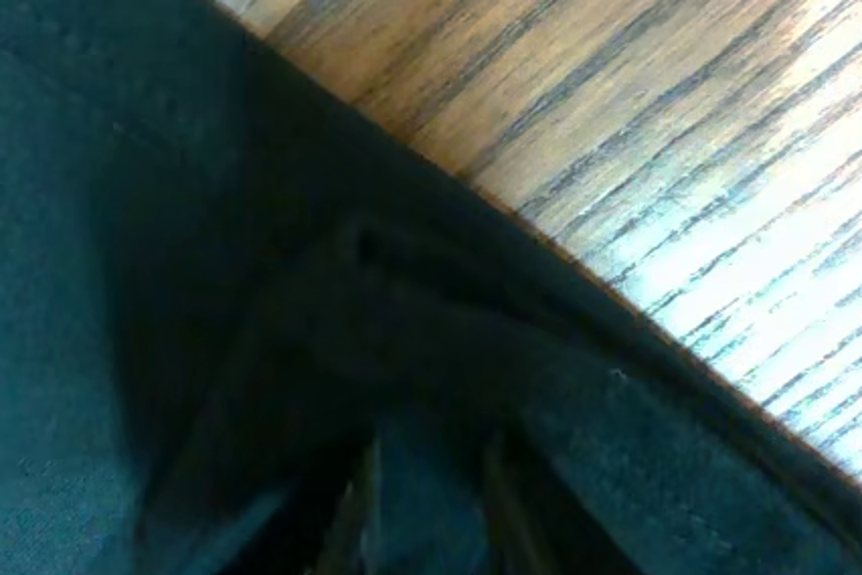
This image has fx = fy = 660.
1. In which lateral direction, left or right, does the garment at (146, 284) sit relative to the gripper? Return JSON.
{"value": "left"}
2. How much higher or lower than the tool line is the garment, as seen by the wrist camera? Report lengths in cm. Return JSON. Positive means down.
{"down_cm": -2.9}
